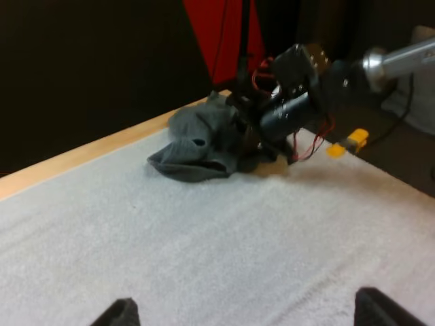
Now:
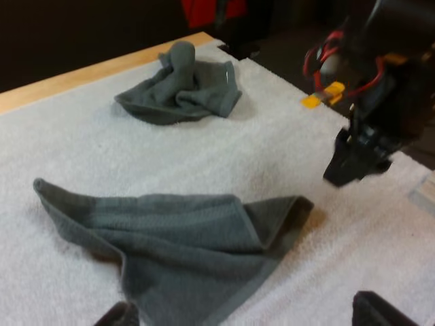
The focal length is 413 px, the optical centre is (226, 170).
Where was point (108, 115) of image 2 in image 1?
[141, 176]
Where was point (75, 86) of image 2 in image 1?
[110, 150]
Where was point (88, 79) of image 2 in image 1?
[122, 142]
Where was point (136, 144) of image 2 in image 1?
[168, 203]
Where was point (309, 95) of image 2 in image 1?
[333, 144]
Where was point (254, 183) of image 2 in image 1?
[284, 236]
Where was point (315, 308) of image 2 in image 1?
out of view
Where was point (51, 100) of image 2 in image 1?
[88, 165]
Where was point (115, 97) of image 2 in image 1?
[148, 158]
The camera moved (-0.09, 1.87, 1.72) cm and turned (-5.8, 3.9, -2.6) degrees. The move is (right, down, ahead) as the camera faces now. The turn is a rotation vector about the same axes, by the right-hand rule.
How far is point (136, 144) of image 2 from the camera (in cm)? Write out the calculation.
Same point in image 1: (168, 203)
Lens distortion: small
With the camera's turn undone = (168, 203) rotated by (5.8, -3.9, 2.6) degrees = (139, 158)
Disparity in y = 158 - 144 = 14 px
Pixels from centre = 158 - 170 = -12 px
Depth = (focal length * move down - pixels from centre * move ahead) / disparity = (413 * 1.87 - (-12) * 1.72) / 14 = (772.31 - (-20.64)) / 14 = 792.95 / 14 = 56.6 cm
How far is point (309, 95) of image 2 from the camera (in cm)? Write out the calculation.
Same point in image 1: (333, 144)
Lens distortion: small
With the camera's turn undone = (333, 144) rotated by (5.8, -3.9, 2.6) degrees = (306, 107)
Disparity in y = 107 - 95 = 12 px
Pixels from centre = 107 - 170 = -63 px
Depth = (focal length * move down - pixels from centre * move ahead) / disparity = (413 * 1.87 - (-63) * 1.72) / 12 = (772.31 - (-108.36)) / 12 = 880.67 / 12 = 73.4 cm
